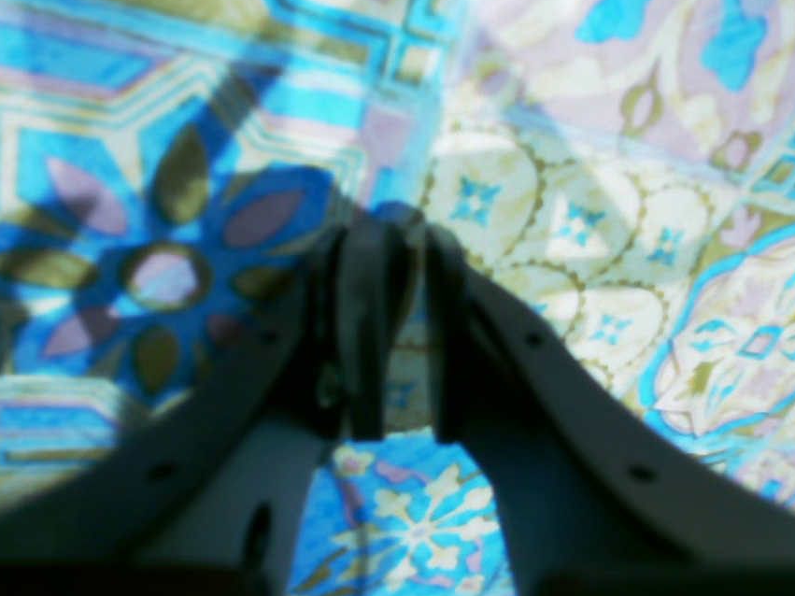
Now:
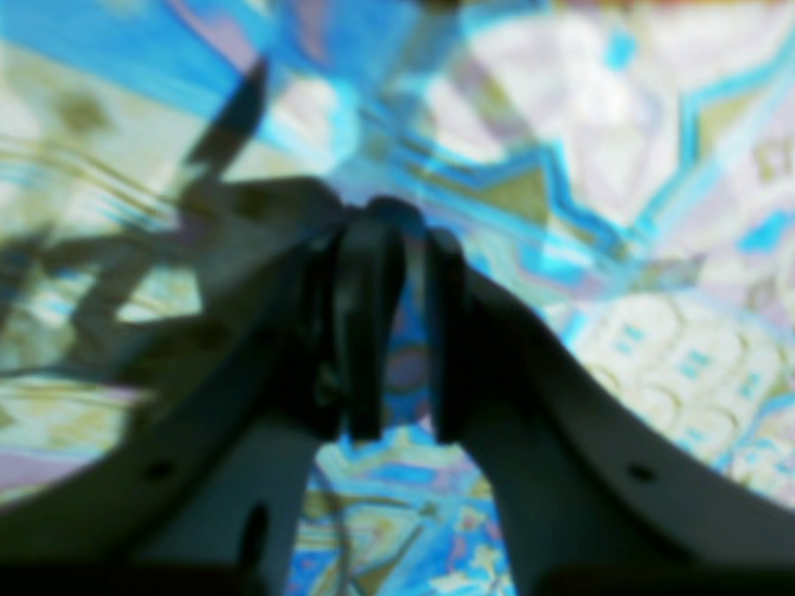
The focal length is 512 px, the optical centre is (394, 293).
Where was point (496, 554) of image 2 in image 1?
[397, 495]
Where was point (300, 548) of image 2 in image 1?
hidden
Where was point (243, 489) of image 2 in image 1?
on the gripper
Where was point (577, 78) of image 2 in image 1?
out of view
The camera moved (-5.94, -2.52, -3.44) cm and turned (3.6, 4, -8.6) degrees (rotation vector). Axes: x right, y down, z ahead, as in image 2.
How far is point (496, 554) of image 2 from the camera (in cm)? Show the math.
Match in image 1: (397, 495)
Lens distortion: small
Corrected for the turn = (397, 495) rotated by (-3.6, -4, 8.6) degrees = (327, 529)
Parallax in x = 327 - 496 = -169 px
Pixels from centre = 327 - 394 = -67 px
Depth = (focal length × move right - pixels from centre × move ahead) / parallax = (512 × (-5.94) - (-67) × (-3.44)) / (-169) = (-3041.28 - 230.48) / (-169) = -3271.76 / (-169) = 19.4 cm
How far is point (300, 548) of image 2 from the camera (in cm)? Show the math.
Match in image 1: hidden, so can't triangulate
Depth ≈ 16.3 cm
